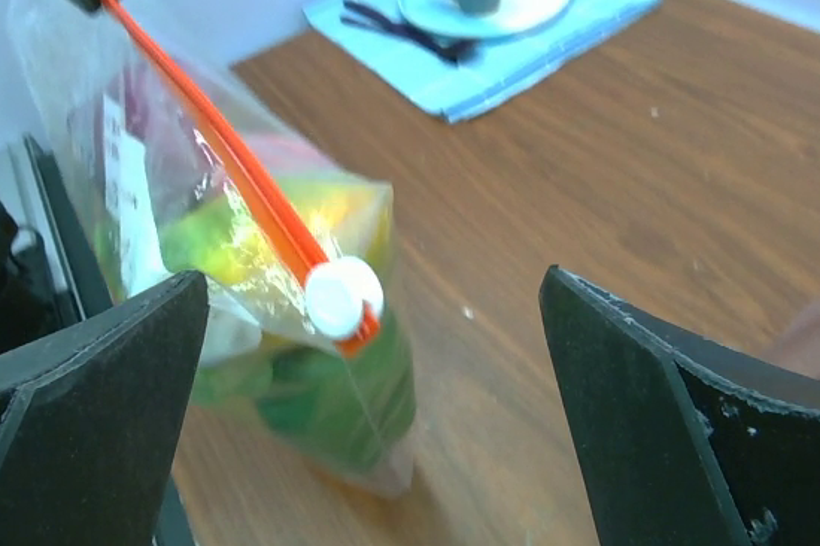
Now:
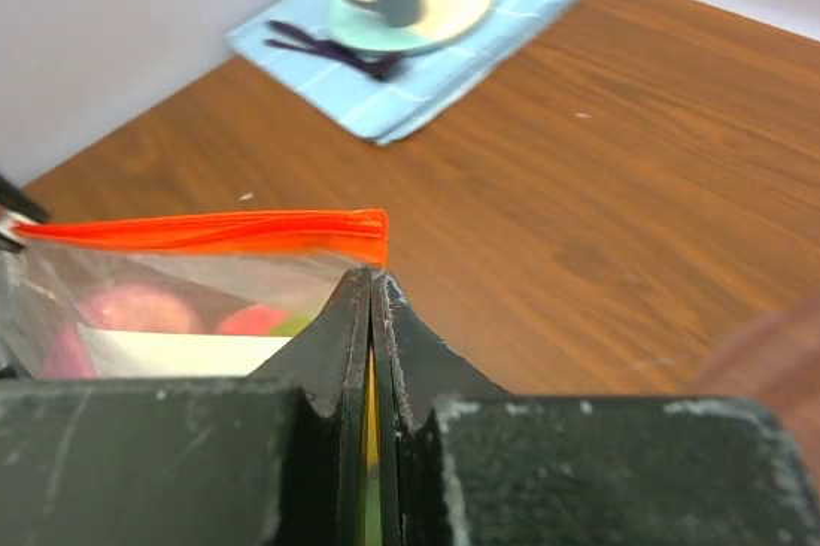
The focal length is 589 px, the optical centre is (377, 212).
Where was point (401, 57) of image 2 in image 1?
[476, 43]
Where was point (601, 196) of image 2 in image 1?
[670, 189]
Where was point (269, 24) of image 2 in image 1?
[346, 4]
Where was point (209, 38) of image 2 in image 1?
[288, 11]
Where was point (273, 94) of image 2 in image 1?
[345, 67]
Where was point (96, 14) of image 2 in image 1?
out of view
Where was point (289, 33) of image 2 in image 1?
[366, 14]
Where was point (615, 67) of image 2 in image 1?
[690, 72]
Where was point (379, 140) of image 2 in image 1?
[447, 118]
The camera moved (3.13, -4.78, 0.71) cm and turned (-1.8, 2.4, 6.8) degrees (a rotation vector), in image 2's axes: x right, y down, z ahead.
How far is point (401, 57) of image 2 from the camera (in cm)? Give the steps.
Same point in image 1: (476, 43)
Lens distortion: small
Corrected for the turn = (476, 43) rotated by (1.8, -2.4, -6.8) degrees = (430, 15)
Parallax in y = 15 − 57 = -42 px
Pixels from centre = 15 − 212 = -197 px
Depth = (focal length × move down − pixels from centre × move ahead) / parallax = (589 × (-4.78) − (-197) × 0.71) / (-42) = (-2815.42 − (-139.87)) / (-42) = -2675.55 / (-42) = 63.7 cm
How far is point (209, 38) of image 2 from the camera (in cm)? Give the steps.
Same point in image 1: (288, 11)
Lens distortion: small
Corrected for the turn = (288, 11) rotated by (1.8, -2.4, -6.8) degrees = (237, 2)
Parallax in y = 2 − 38 = -36 px
Pixels from centre = 2 − 212 = -210 px
Depth = (focal length × move down − pixels from centre × move ahead) / parallax = (589 × (-4.78) − (-210) × 0.71) / (-36) = (-2815.42 − (-149.1)) / (-36) = -2666.32 / (-36) = 74.1 cm
